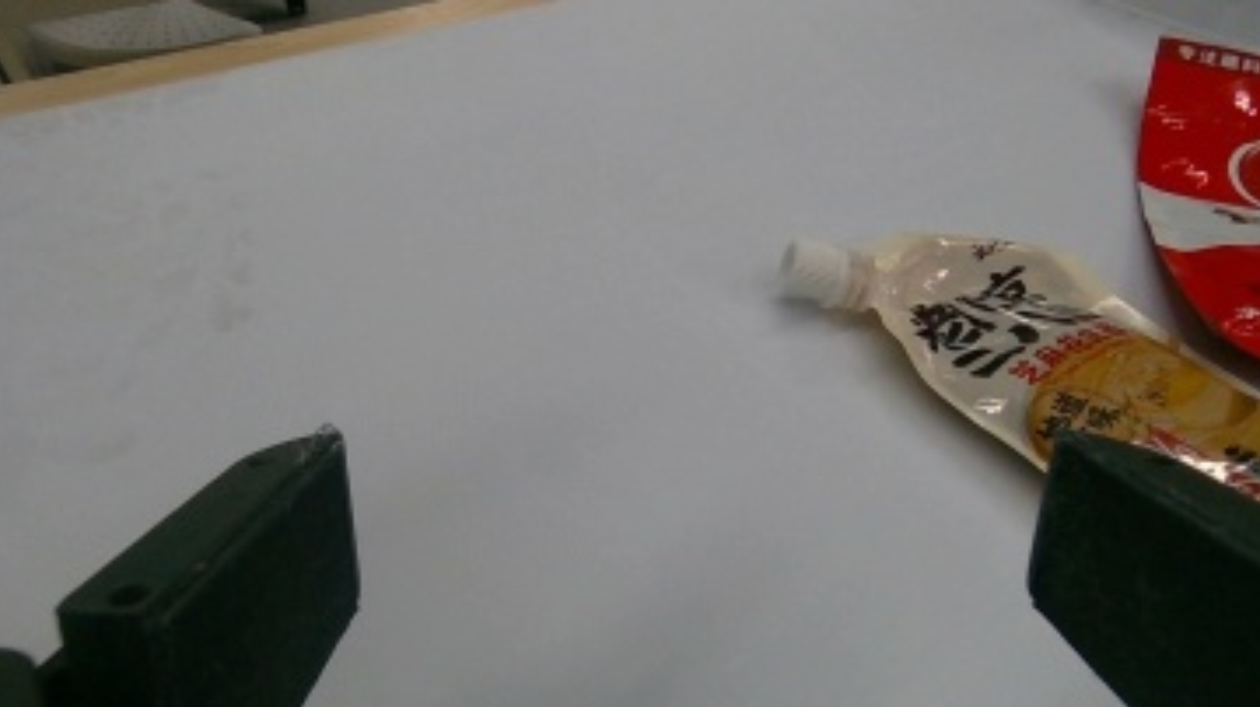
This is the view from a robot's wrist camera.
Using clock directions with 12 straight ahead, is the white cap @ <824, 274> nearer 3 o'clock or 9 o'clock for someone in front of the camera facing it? 9 o'clock
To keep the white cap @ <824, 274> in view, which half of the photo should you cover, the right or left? left
